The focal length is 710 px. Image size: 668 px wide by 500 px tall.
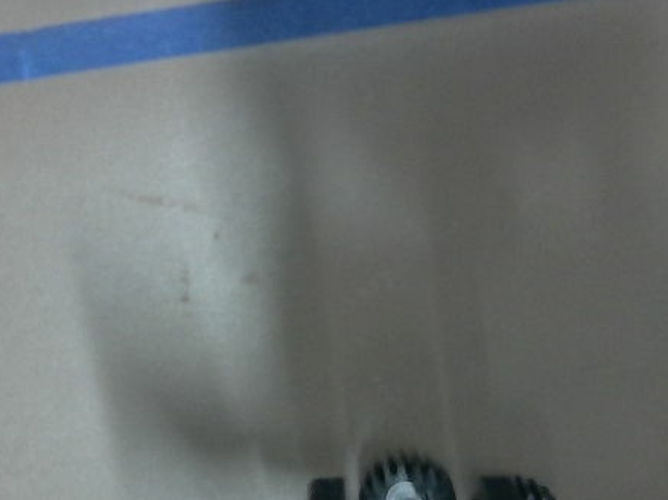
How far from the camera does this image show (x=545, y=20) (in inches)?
6.03

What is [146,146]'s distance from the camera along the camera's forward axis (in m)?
0.15

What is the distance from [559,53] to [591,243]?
0.04 meters

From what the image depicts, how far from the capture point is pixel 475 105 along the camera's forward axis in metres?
0.15

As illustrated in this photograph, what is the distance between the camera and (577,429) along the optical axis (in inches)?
6.41

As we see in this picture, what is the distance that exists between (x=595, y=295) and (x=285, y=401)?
7.5 cm

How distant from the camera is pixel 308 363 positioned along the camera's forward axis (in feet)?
0.52

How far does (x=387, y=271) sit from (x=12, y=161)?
0.08m

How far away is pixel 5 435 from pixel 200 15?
0.335 feet

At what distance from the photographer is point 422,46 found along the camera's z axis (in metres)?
0.15

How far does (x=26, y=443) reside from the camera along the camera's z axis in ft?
0.52

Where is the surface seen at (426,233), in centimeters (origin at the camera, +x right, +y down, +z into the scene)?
(2.1, -0.4, 15.7)

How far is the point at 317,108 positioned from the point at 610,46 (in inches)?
2.59

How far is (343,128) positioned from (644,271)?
0.08 metres

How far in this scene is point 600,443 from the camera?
16.3cm

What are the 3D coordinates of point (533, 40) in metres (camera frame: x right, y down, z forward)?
(0.043, -0.046, 0.154)

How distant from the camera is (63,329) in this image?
0.16 metres

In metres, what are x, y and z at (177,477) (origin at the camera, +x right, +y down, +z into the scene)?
(-0.036, 0.052, 0.162)
